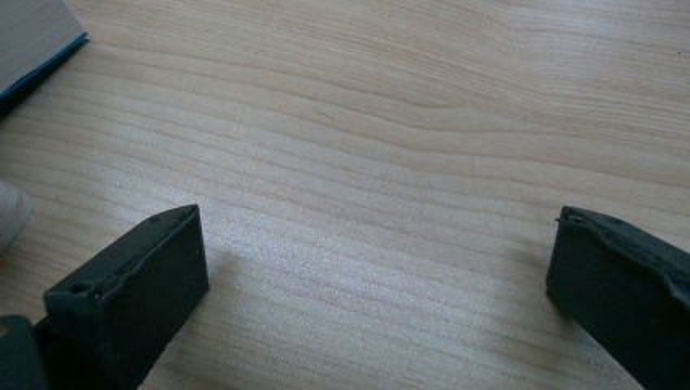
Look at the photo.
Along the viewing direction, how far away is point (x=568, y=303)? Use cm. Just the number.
7.7
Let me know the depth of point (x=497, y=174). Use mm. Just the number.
110
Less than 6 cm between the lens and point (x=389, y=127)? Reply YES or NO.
NO
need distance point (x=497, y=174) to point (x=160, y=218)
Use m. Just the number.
0.094
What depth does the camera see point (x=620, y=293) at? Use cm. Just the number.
6.5
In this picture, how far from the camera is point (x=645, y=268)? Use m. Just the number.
0.060
